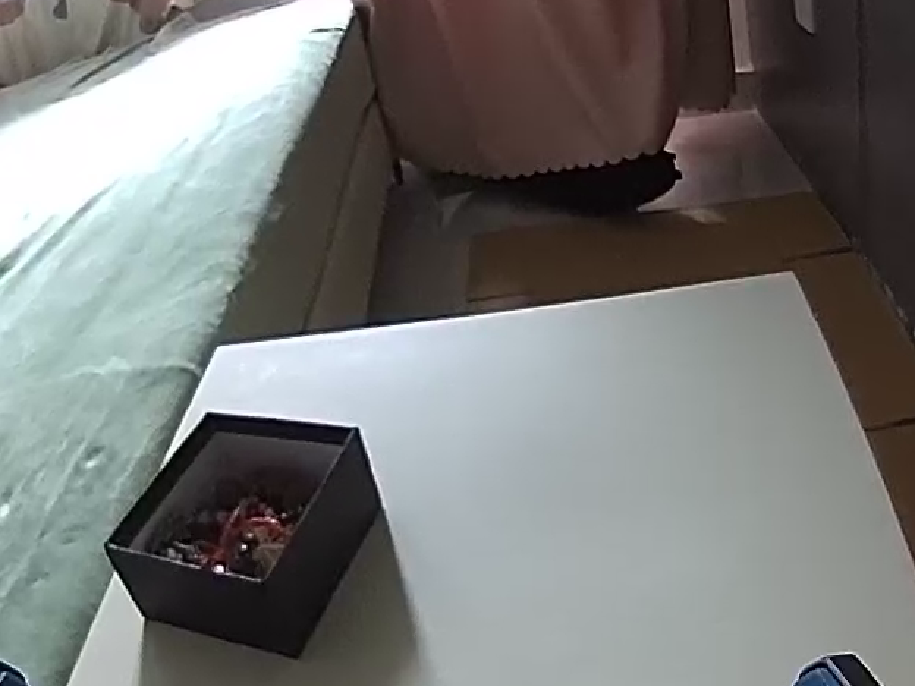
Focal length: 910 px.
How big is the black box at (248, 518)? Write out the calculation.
Real size: about 13.1 cm
Opposite edges: (187, 627), (302, 423)
Apparent size = sqrt((302 - 187)^2 + (627 - 423)^2) = 234 px
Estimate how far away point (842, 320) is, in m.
1.242
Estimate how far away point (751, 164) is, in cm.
170.0
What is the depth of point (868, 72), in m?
1.145
